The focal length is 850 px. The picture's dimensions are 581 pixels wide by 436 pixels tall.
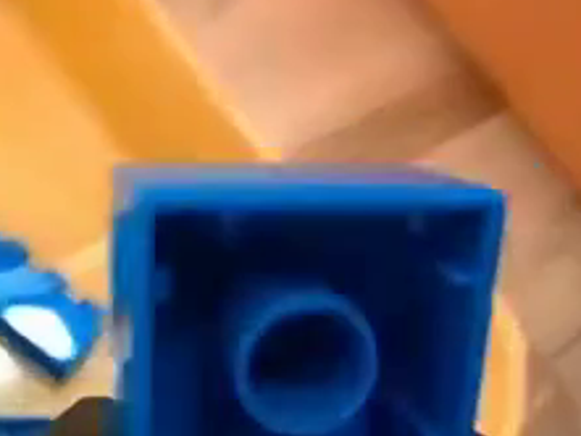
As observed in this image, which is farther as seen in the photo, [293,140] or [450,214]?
[293,140]

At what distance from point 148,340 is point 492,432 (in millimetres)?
154

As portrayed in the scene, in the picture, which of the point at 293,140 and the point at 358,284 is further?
the point at 293,140

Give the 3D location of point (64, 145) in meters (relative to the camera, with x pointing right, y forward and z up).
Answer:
(-0.088, 0.323, 0.028)

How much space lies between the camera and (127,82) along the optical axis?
293mm

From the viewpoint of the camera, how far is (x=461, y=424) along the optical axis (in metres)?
0.08

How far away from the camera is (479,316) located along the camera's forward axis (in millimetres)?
76

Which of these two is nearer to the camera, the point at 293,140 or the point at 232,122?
the point at 232,122

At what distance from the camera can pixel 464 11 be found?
1.227 feet

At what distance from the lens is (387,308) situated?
3.17 inches

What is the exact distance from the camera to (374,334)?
81 mm

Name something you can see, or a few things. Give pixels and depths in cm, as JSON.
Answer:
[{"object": "blue block", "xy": [301, 429], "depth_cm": 7.4}]

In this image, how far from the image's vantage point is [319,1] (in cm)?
38.6

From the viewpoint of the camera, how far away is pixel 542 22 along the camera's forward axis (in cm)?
34.4

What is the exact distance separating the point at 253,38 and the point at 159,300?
1.008ft

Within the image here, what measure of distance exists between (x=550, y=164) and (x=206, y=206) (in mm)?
343

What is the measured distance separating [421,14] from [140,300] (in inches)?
13.77

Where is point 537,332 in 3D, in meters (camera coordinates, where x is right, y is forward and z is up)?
(0.098, 0.360, -0.047)
